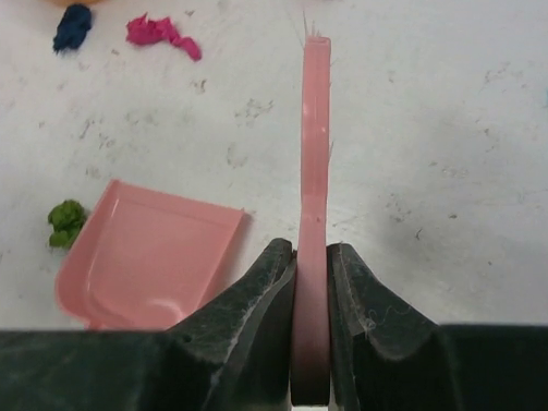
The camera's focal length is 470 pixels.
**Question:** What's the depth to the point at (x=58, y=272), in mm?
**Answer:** About 446 millimetres from the camera.

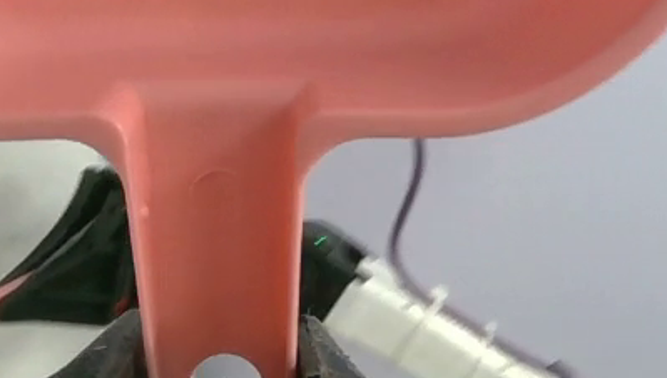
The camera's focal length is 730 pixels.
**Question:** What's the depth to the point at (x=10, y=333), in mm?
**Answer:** About 605 millimetres from the camera.

